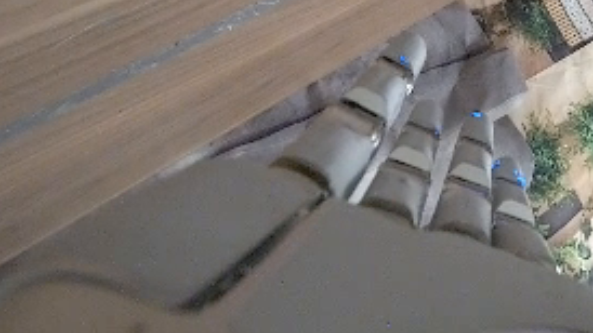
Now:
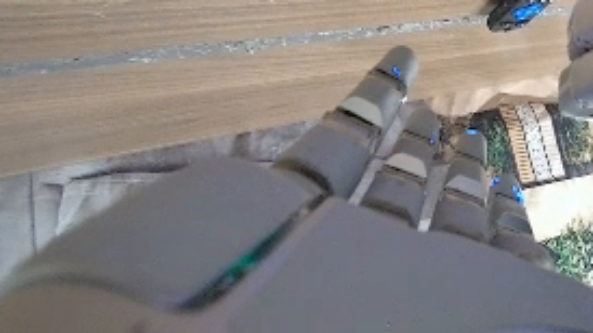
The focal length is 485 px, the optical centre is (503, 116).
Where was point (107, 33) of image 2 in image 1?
[197, 7]
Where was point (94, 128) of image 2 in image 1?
[196, 114]
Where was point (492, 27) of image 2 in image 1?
out of view
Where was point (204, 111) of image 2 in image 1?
[279, 69]
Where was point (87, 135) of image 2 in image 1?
[192, 123]
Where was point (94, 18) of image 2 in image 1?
out of view
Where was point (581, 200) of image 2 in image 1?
out of view
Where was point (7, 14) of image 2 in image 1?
[121, 12]
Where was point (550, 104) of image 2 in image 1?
out of view
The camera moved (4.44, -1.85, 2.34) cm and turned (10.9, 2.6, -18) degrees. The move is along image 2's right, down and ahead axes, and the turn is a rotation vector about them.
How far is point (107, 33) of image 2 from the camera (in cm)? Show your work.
In image 1: (197, 7)
Lens distortion: small, but non-square pixels can throw off triangulation
Estimated depth ~ 27.5 cm
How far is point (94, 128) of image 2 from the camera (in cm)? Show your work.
In image 1: (196, 114)
Lens distortion: small
Corrected for the turn = (196, 114) rotated by (-10.9, -2.6, 18) degrees = (167, 105)
Shift in x = 167 - 94 = 73 px
Pixels from centre = 167 - 503 = -336 px
Depth = (focal length * move right - pixels from centre * move ahead) / shift = (485 * 4.44 - (-336) * 2.34) / 73 = (2153.4 - (-786.24)) / 73 = 2939.64 / 73 = 40.3 cm
